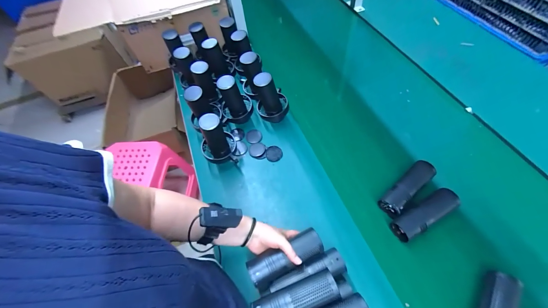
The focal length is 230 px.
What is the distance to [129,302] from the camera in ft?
0.585

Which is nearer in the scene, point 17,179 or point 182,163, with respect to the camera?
point 17,179

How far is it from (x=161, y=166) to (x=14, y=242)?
3.407 ft

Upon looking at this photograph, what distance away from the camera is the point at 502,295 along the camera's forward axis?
43.9cm

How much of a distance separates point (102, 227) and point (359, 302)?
1.367ft

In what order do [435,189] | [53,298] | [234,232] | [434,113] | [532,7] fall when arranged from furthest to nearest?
[532,7] → [434,113] → [435,189] → [234,232] → [53,298]

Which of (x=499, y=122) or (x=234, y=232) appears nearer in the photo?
(x=234, y=232)

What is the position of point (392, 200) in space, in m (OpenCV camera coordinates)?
(0.282, 0.111, 0.556)

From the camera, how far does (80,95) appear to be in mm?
1917

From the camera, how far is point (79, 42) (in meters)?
1.678

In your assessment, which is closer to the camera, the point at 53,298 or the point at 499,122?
the point at 53,298

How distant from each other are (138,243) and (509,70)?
47.31 inches

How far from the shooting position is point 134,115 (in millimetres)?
1599

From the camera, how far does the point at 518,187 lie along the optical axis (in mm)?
701

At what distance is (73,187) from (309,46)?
1.071 meters

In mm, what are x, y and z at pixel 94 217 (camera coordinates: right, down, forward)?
(-154, 54, 200)

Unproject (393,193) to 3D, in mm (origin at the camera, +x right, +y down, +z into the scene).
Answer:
(290, 95, 565)

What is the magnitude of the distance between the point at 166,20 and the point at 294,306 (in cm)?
92.7

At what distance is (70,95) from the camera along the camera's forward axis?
1905 mm

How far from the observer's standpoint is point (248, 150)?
717 mm

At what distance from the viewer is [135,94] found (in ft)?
5.676

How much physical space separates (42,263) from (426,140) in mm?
919

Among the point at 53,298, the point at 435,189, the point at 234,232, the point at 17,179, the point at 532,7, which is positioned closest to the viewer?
the point at 53,298
